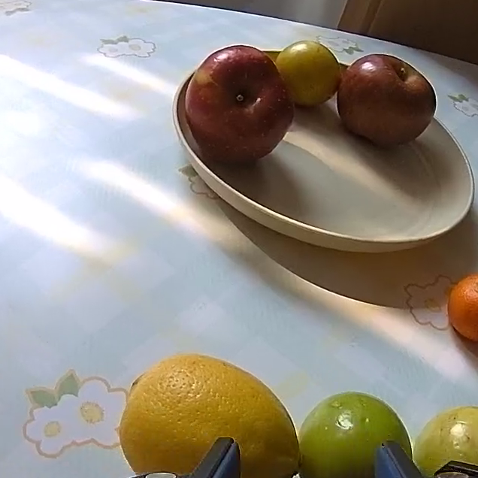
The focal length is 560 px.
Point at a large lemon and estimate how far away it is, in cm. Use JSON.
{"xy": [188, 402], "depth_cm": 17.4}
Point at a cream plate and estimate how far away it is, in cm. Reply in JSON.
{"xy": [330, 189], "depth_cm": 33.2}
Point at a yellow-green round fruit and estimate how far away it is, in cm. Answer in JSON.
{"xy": [309, 70], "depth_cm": 35.0}
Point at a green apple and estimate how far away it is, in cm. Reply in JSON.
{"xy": [343, 433], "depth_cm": 19.3}
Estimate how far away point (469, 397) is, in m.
0.275
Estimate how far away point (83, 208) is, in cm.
27.3
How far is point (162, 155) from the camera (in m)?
0.314
